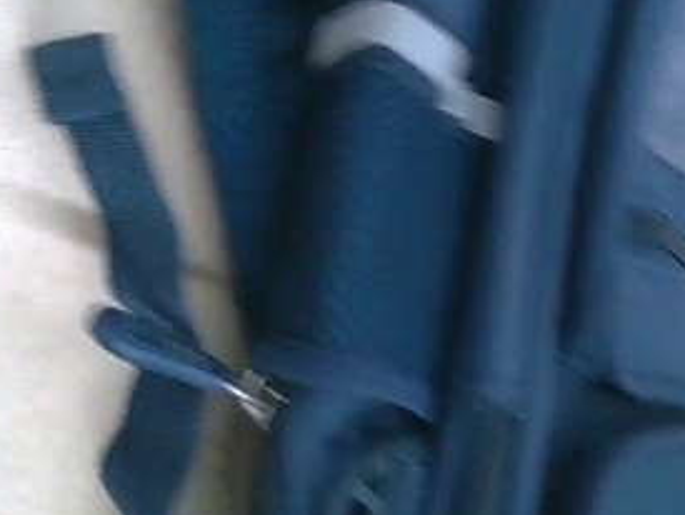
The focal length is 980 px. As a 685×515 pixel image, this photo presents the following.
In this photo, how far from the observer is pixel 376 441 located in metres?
0.213

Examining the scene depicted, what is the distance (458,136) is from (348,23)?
0.116ft

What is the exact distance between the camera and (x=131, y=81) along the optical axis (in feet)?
0.735

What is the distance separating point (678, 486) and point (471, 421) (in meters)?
0.081

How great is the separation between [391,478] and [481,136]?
8.0 cm

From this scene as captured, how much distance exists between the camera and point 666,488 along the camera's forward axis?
25.8 cm

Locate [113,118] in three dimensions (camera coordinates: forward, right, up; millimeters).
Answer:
(213, -48, 30)

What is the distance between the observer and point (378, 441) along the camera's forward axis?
21.3cm

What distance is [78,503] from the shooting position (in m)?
0.218

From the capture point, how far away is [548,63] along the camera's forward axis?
22.8 cm

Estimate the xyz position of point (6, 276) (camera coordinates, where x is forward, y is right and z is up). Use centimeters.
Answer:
(20.7, -6.8, -0.4)

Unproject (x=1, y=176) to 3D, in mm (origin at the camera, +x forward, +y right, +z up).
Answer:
(206, -69, 17)

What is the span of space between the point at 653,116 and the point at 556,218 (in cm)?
4.8

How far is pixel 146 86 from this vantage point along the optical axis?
8.92 inches

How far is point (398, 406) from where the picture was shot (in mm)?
216

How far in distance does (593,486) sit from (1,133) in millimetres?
157

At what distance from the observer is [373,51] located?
20.9 cm

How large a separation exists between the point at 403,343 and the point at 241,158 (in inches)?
2.31
